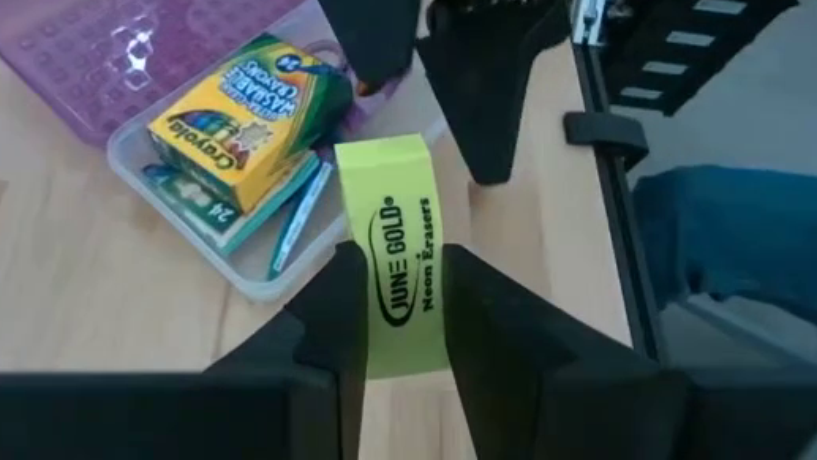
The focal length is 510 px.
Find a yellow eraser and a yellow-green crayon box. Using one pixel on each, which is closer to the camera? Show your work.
Yellow eraser: pixel (397, 263), depth ≈ 10.4 cm
Yellow-green crayon box: pixel (242, 130), depth ≈ 28.4 cm
Compare the depths: 10.4 < 28.4
Answer: yellow eraser
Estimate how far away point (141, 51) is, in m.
0.354
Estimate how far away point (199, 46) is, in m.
0.366
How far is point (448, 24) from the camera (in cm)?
20.3
